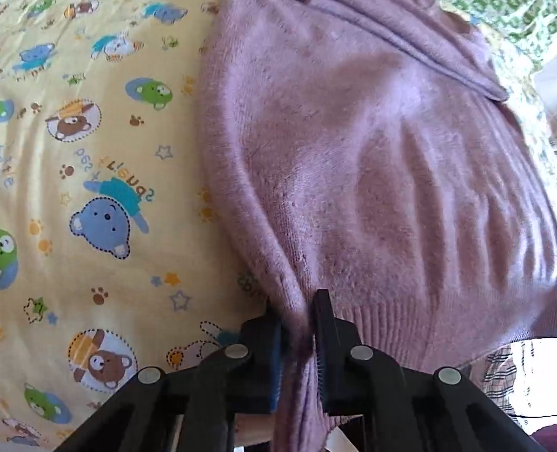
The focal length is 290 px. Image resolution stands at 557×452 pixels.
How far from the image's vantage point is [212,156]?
0.415ft

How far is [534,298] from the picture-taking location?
0.201 meters

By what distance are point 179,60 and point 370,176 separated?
0.473 ft

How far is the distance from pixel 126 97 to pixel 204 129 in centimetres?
5.2

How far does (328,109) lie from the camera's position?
7.00 inches

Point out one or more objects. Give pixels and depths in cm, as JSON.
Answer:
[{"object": "bed", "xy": [73, 144], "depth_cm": 10.9}]

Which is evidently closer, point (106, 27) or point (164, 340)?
point (164, 340)

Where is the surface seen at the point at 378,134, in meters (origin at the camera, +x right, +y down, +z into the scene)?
(0.072, -0.066, 0.191)

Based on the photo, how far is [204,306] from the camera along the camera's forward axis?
0.113 meters

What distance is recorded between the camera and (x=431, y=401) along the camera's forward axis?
0.193ft

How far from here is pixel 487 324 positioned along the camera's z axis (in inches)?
6.76

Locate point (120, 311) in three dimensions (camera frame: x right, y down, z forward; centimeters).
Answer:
(-6.4, 3.4, 9.8)

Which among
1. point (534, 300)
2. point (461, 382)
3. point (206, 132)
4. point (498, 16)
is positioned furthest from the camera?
point (498, 16)

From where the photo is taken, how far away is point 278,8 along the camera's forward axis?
0.692 ft

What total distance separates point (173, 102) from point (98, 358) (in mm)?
131

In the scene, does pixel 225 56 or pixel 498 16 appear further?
pixel 498 16

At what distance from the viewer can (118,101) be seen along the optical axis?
0.126 metres

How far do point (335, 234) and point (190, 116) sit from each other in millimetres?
99
